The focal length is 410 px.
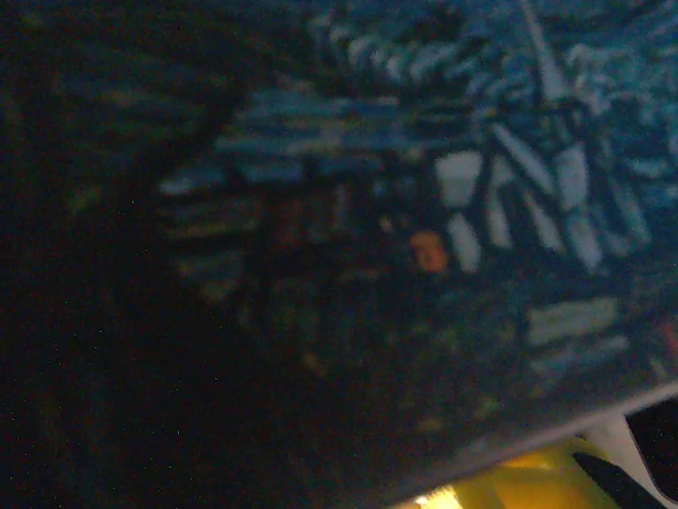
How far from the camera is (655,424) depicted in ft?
0.426

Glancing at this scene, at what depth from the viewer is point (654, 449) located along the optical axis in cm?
12.9

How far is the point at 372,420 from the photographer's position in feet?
0.140

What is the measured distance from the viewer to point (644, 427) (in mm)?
133
